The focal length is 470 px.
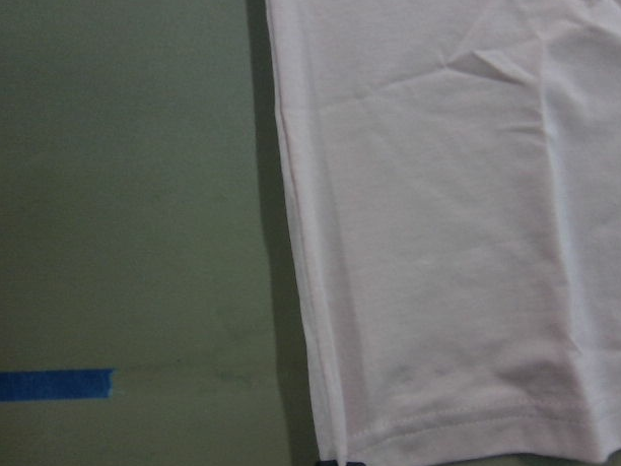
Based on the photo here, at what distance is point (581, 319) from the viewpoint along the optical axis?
201mm

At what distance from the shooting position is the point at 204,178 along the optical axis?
18.4 centimetres

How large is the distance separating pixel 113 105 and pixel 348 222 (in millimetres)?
104

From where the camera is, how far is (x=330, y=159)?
0.194m

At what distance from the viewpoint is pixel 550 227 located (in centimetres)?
20.3

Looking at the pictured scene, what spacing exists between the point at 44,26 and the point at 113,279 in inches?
4.03

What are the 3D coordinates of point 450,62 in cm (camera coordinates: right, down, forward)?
(5.9, -7.2, 20.1)

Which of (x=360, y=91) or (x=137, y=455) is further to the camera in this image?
(x=360, y=91)

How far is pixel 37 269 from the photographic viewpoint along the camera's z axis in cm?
17.6

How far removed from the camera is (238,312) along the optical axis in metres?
0.182

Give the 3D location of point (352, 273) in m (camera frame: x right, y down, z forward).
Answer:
(0.017, 0.016, 0.192)

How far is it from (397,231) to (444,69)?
0.237ft

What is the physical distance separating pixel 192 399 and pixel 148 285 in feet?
0.151

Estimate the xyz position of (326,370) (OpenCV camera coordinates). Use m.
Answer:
(0.006, 0.052, 0.180)

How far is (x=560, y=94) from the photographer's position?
20.7cm

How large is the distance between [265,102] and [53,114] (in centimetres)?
8.2

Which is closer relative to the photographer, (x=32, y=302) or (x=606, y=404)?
(x=32, y=302)

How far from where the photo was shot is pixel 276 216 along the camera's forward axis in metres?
0.185

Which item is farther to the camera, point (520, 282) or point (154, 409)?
point (520, 282)

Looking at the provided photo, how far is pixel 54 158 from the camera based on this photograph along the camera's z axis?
180mm

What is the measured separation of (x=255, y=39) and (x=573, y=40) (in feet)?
0.463
